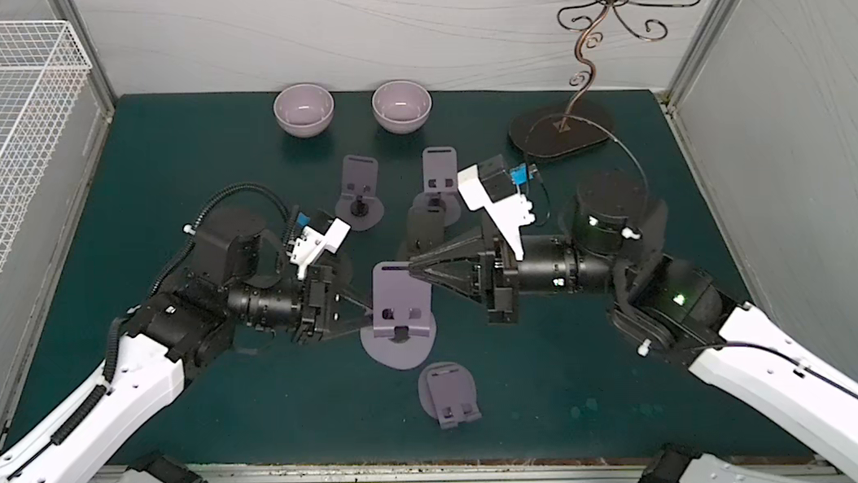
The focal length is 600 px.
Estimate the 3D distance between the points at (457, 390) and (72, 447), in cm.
54.3
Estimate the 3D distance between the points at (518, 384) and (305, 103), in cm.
63.1
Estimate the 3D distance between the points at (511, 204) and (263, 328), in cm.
29.9
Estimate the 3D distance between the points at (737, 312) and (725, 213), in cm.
72.4
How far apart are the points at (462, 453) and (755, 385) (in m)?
0.444
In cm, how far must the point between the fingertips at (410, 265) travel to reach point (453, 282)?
4.5
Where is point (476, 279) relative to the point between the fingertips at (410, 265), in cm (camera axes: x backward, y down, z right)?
1.7, 1.1, 6.3
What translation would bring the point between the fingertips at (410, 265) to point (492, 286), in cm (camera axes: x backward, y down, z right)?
2.7, 1.5, 7.6
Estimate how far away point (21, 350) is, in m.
0.950
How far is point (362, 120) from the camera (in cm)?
115.6
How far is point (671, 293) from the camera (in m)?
0.510
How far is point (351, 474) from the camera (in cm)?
81.4
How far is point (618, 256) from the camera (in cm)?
51.7
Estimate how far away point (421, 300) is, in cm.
60.8
